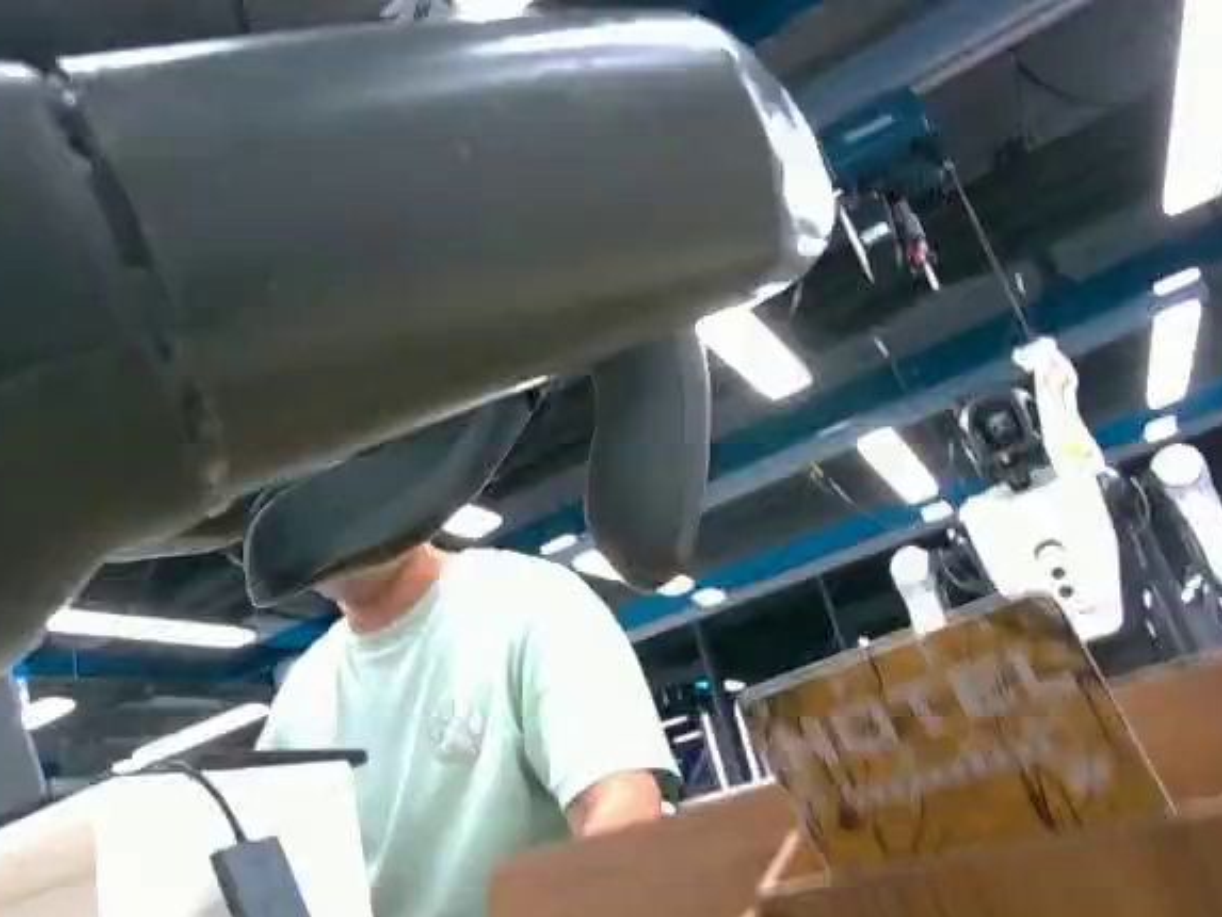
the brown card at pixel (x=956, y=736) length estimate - 6 cm
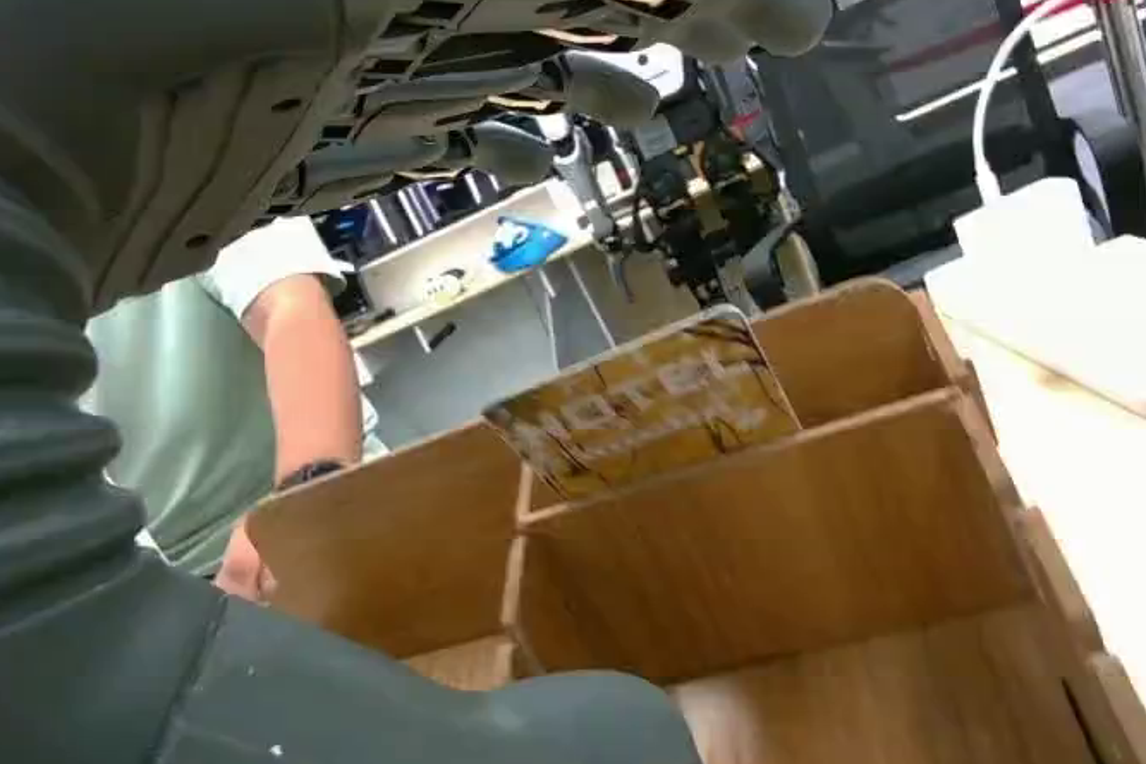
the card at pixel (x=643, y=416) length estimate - 5 cm
